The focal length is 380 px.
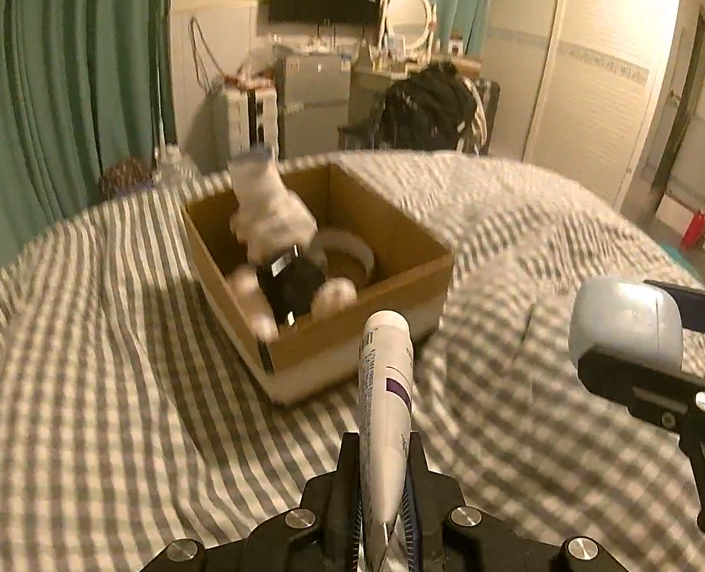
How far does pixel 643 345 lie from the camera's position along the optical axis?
0.330 feet

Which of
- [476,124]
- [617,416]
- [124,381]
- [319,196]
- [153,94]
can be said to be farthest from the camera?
[153,94]

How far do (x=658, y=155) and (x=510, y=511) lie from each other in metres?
2.865

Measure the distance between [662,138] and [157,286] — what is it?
2.906 m

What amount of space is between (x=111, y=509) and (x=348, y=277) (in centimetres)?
34.0

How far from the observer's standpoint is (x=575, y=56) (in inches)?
75.48

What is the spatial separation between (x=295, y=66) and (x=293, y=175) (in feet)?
5.611

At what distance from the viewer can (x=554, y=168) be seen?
2387 millimetres

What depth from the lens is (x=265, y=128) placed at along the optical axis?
1.841 metres

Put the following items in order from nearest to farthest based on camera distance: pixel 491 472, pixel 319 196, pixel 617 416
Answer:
1. pixel 617 416
2. pixel 491 472
3. pixel 319 196

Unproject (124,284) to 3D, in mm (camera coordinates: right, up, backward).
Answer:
(-252, 11, -374)

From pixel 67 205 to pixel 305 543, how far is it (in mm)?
2478

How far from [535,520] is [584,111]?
267.0 centimetres

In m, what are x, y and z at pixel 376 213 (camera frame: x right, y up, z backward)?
(0.025, 0.079, -0.407)

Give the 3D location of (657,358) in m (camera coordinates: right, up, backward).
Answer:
(0.101, -0.020, -0.096)

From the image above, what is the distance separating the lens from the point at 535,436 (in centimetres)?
23.3

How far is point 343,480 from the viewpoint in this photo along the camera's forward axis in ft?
0.288

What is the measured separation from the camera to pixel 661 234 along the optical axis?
249.1cm

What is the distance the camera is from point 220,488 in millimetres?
244

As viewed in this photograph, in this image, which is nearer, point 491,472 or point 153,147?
point 491,472

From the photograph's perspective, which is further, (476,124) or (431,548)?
(476,124)

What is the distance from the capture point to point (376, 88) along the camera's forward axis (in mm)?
2095

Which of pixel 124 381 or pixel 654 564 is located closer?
pixel 654 564
